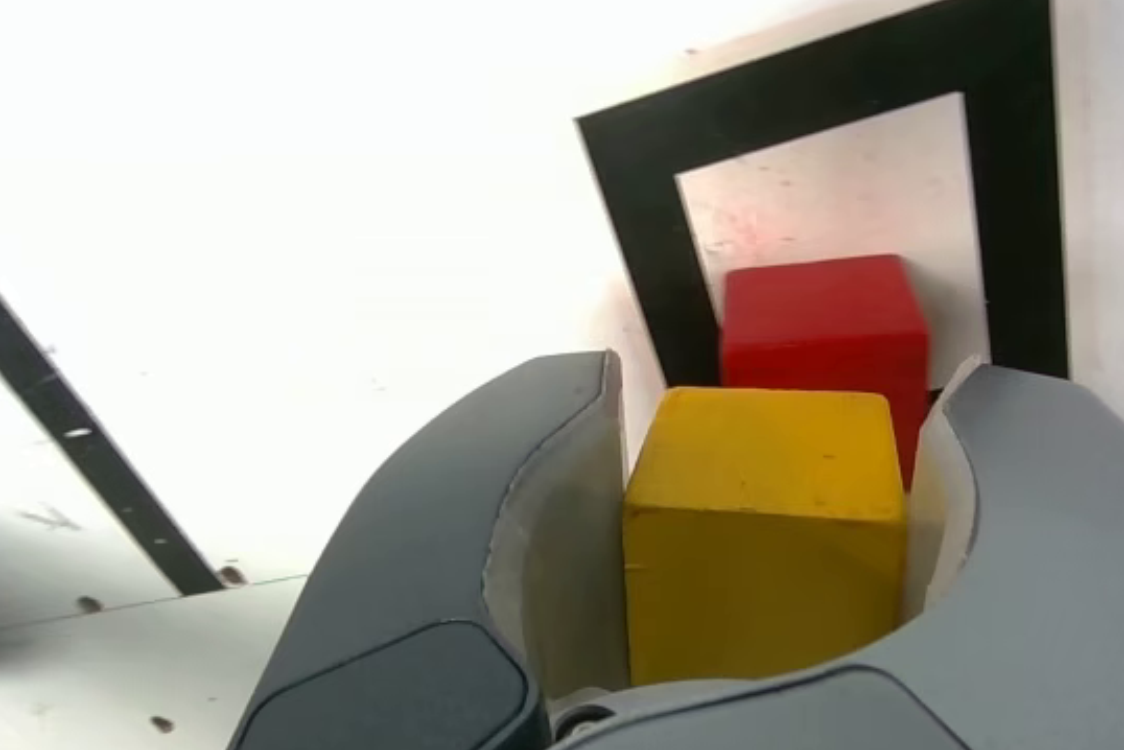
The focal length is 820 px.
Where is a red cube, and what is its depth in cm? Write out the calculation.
Location: (826, 331)
Opposite edges: (721, 371), (928, 371)
Size in the image = 928 - 721 = 207 px
Real size ≈ 4.0 cm
Distance = focal length · real size / size in the image = 820 · 4.0 / 207 = 15.8 cm
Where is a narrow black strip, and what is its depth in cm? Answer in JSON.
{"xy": [57, 423], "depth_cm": 24.7}
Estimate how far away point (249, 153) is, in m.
0.193
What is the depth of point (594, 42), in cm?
17.1
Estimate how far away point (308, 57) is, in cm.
17.9
